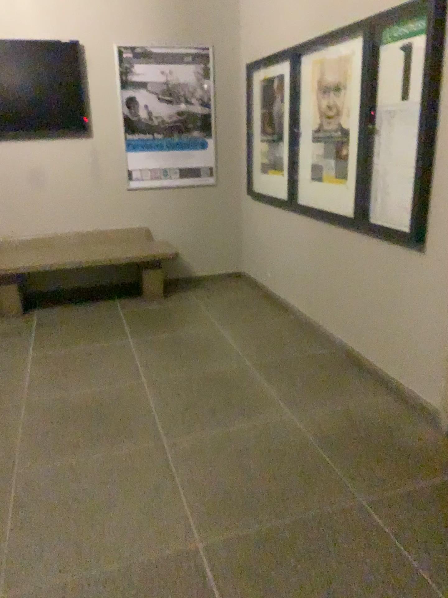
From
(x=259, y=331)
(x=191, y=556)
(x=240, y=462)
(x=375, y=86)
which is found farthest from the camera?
(x=259, y=331)

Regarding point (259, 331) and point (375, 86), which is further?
point (259, 331)

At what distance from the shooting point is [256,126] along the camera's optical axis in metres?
4.40

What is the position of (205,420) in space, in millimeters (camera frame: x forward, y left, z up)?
(2639, 93, -674)

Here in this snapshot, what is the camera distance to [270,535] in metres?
1.87

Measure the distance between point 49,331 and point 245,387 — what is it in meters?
1.74

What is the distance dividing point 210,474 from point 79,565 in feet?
2.16

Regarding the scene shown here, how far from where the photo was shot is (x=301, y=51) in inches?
136

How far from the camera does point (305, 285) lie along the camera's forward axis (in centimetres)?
385

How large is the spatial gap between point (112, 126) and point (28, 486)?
3293 mm

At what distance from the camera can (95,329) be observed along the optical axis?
3881 mm

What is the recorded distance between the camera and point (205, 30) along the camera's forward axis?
179 inches

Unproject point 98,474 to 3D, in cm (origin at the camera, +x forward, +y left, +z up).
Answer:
(223, 56, -81)

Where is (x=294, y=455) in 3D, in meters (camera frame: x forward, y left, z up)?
(2.33, -0.33, -0.76)

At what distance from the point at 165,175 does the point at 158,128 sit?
42cm

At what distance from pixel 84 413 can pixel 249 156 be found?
2.90m

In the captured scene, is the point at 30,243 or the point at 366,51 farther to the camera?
the point at 30,243

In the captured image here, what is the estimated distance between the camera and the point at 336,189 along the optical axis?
326 cm

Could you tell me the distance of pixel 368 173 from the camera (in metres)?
2.88

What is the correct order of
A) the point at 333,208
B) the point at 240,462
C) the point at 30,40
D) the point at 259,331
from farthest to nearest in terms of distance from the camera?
the point at 30,40, the point at 259,331, the point at 333,208, the point at 240,462

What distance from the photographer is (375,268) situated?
2947 millimetres

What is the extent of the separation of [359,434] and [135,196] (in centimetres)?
313

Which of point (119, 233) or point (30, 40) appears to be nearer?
point (30, 40)
